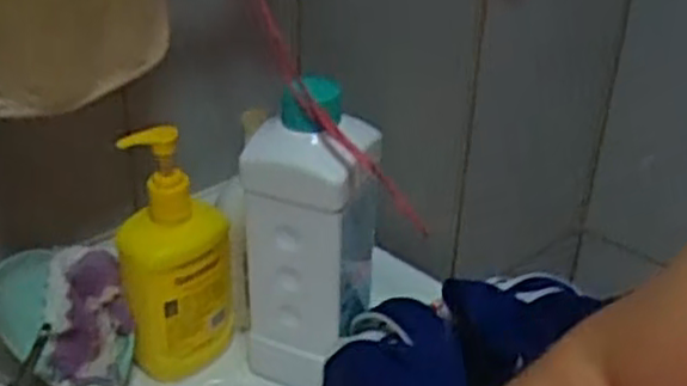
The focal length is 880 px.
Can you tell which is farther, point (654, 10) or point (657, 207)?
point (657, 207)

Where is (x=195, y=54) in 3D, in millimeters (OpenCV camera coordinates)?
(-111, -103, 657)

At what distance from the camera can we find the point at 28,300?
607mm

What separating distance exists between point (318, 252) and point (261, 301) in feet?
0.22

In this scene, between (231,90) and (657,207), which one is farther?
(657,207)

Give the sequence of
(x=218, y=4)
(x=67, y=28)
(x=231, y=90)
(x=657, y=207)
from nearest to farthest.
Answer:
1. (x=67, y=28)
2. (x=218, y=4)
3. (x=231, y=90)
4. (x=657, y=207)

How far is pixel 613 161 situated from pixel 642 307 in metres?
0.46

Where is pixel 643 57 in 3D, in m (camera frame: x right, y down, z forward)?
(0.251, -0.113, 0.776)

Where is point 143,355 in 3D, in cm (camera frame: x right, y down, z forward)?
(-15.0, 12.2, 64.7)

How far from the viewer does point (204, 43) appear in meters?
0.64

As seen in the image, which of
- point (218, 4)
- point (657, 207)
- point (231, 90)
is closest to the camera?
point (218, 4)

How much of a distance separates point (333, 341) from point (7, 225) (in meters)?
0.25

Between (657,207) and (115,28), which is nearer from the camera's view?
(115,28)

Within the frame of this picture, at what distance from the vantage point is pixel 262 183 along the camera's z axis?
0.57 metres

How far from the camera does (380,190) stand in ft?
1.87

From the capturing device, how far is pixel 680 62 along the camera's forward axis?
790 millimetres

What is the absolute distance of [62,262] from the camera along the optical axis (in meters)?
0.62

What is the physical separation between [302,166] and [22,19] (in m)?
0.19

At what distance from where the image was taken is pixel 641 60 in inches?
30.54

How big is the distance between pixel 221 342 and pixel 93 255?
0.12 m

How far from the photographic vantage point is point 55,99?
0.59m

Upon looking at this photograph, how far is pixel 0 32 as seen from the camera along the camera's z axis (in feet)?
1.74

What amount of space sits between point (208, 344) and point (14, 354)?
0.14 metres
